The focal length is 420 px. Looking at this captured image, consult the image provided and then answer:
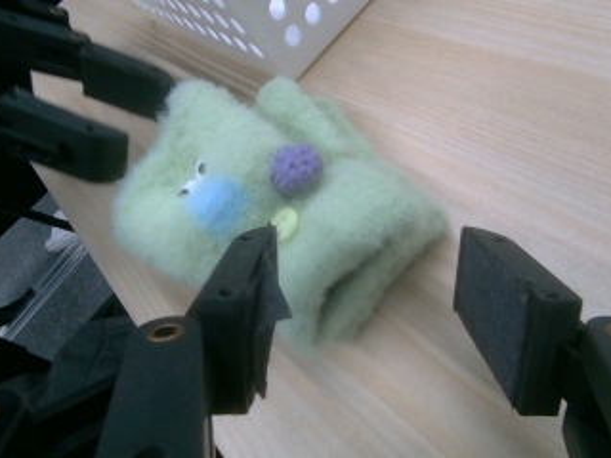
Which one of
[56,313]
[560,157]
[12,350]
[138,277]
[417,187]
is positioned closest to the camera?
[560,157]

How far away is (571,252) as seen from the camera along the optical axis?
0.398ft

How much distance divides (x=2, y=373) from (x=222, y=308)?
1.617 ft

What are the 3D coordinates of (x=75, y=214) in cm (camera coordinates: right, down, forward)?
(-13.7, -0.8, 25.4)

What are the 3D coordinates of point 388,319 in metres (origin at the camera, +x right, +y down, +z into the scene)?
(0.028, 0.031, 0.139)

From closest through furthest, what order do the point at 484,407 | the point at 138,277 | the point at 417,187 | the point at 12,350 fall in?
the point at 484,407 → the point at 417,187 → the point at 138,277 → the point at 12,350

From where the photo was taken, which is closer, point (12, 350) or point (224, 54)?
point (224, 54)

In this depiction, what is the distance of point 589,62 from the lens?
0.146 m

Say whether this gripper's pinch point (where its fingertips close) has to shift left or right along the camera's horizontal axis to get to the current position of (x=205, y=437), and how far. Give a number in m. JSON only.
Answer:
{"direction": "left", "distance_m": 0.027}

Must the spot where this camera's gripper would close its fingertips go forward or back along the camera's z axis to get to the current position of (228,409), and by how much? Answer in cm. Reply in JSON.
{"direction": "back", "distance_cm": 3.9}

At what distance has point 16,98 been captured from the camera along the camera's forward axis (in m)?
0.152

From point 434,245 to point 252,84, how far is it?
0.477ft

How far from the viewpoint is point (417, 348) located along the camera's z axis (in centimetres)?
13.1

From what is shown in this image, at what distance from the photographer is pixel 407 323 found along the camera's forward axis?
0.446ft

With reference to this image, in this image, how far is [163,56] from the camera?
0.966 feet

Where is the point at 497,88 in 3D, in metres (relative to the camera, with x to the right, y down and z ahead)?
(0.076, -0.056, 0.160)

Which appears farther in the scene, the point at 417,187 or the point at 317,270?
the point at 417,187

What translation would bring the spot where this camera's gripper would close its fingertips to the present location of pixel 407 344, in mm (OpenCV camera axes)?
(18, 29, 21)

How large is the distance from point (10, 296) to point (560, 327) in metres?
1.633

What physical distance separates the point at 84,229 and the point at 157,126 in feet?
0.241

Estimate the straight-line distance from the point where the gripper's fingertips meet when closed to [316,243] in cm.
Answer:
1.9

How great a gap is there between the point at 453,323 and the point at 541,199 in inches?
2.00

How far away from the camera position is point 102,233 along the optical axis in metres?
0.235

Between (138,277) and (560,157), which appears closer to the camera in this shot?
(560,157)

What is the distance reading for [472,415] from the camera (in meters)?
0.115

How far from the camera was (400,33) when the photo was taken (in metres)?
0.199

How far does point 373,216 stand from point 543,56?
102 mm
